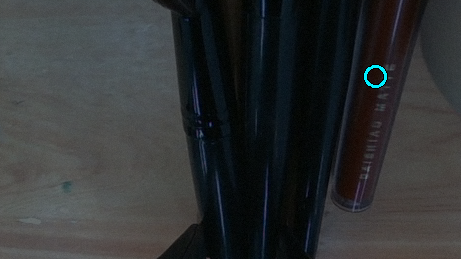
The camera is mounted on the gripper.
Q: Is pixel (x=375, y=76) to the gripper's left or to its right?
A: Going by the photo, right.
